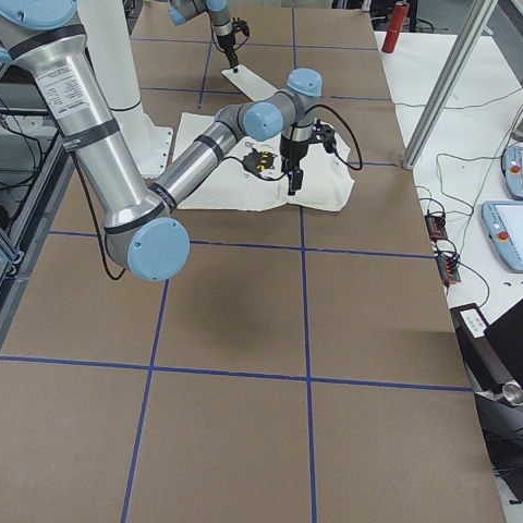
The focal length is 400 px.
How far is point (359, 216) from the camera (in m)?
1.314
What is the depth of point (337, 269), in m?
1.193
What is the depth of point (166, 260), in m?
0.711
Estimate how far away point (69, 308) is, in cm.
111.8
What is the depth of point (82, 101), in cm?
60.4
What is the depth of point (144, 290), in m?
1.153
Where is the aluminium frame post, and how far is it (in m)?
(478, 17), 1.021 m
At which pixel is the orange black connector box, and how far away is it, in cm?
(437, 228), 138.0 cm
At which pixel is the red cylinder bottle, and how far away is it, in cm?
(398, 19), 195.8 cm
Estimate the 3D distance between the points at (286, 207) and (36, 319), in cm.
82.3
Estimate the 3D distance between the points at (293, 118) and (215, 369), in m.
0.630
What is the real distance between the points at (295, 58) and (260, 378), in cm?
151.3
